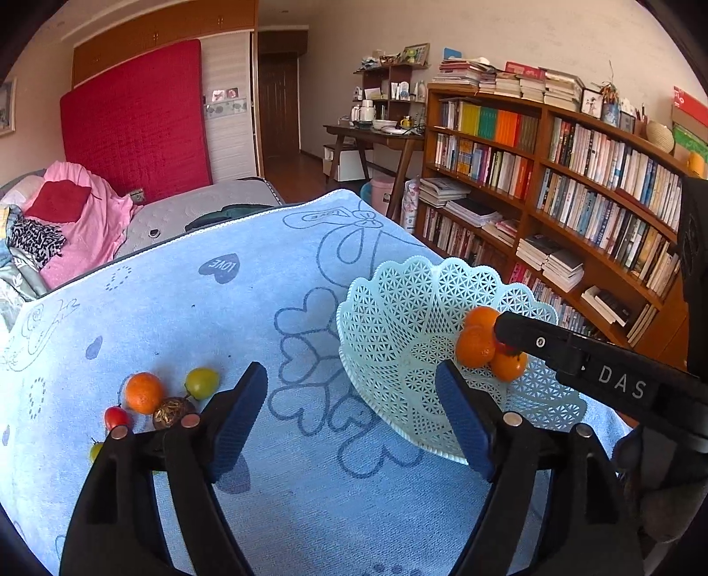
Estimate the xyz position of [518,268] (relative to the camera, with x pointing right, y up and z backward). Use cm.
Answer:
(87.2, 12.5, -122.8)

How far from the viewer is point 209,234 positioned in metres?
0.437

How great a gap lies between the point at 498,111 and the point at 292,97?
15.282ft

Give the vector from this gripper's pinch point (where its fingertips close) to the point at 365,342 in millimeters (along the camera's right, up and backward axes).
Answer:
(11, -4, -83)

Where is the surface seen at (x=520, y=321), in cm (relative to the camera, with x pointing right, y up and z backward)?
(9.4, -1.6, -13.1)

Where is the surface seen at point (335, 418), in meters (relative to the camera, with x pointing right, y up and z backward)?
(-0.012, -0.097, -0.196)

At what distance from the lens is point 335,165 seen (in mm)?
2573

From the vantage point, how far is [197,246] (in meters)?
0.405

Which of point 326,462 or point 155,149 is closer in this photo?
point 326,462

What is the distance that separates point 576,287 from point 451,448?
4.388 ft

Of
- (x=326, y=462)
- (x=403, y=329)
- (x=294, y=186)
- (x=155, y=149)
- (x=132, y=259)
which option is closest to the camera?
(x=326, y=462)

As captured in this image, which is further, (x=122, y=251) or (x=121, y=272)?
(x=122, y=251)

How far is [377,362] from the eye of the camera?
21.1 cm

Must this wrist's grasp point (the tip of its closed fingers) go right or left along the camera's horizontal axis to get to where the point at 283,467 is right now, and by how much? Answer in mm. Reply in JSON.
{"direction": "left", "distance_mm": 48}

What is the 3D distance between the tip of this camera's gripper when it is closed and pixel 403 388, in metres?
0.097

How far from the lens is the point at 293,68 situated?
12.576ft

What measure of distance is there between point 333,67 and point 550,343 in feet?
13.227

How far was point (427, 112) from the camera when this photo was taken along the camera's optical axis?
1389 millimetres

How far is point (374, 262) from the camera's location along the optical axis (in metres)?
0.355

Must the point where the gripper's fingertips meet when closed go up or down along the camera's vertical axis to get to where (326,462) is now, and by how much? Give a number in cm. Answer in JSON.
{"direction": "down", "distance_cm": 8.7}

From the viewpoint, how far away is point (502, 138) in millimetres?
1096

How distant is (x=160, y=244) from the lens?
1.388 feet

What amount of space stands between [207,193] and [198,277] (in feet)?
5.800

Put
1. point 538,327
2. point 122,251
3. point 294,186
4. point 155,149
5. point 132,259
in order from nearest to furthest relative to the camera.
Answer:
1. point 538,327
2. point 132,259
3. point 122,251
4. point 155,149
5. point 294,186

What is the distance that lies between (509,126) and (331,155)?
2077 millimetres

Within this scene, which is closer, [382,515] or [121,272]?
[382,515]

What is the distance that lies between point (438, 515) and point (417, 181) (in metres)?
1.882
